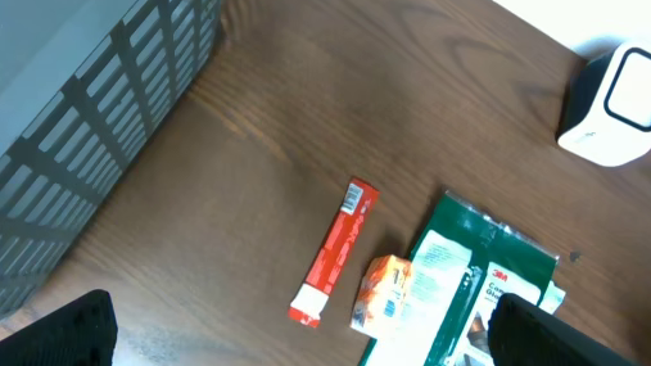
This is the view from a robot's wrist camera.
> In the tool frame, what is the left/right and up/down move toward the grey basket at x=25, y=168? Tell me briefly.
Move the gripper 0.143 meters left and 0.021 meters down.
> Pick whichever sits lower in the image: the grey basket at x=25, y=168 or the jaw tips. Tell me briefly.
The jaw tips are lower in the image.
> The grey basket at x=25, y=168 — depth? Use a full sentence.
Measured from the camera, the grey basket is 0.211 meters away.
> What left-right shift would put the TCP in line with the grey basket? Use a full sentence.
The TCP must translate sideways to align with the grey basket, by 0.143 meters left.
